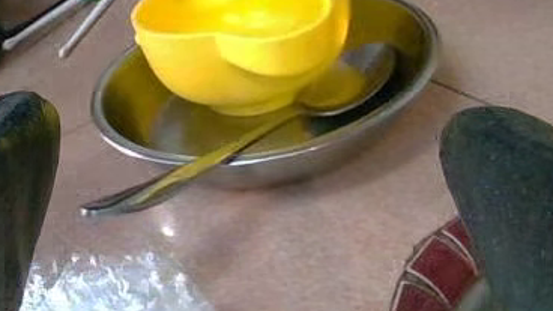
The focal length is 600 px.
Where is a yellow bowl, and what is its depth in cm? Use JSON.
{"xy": [232, 47], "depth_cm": 24.0}
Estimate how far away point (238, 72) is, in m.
0.249
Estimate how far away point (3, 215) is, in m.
0.077
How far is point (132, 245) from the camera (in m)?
0.237
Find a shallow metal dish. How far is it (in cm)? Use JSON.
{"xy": [164, 129], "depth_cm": 28.6}
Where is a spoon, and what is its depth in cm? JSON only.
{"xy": [362, 69], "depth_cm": 27.5}
